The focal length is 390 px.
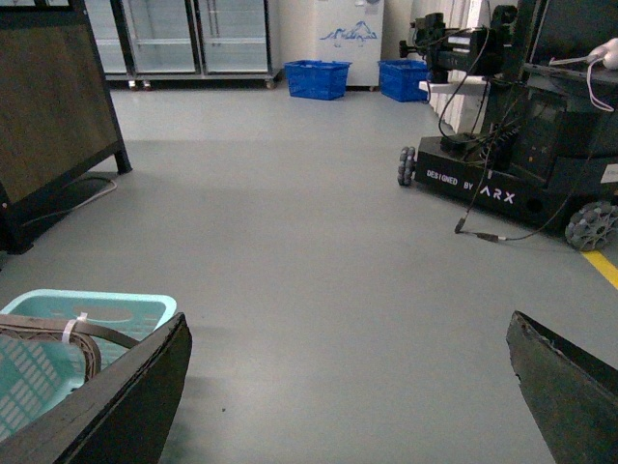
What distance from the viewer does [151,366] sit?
80 mm

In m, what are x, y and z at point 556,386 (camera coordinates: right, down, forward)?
(0.053, 0.032, 0.082)

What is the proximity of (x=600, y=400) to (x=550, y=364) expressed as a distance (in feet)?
0.039

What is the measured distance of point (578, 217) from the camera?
3.605ft

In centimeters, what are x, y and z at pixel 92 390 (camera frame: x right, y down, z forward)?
(-4.1, 2.9, 7.2)

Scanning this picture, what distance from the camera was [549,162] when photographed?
1.069 metres

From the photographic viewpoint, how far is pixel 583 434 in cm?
7.6

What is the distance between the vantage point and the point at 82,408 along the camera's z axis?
67 millimetres

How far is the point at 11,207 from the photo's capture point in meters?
1.086

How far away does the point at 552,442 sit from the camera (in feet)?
0.276

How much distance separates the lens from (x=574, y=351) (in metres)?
0.082

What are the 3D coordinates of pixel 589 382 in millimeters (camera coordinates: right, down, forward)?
(54, 28, 74)

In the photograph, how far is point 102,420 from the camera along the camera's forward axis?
0.066m
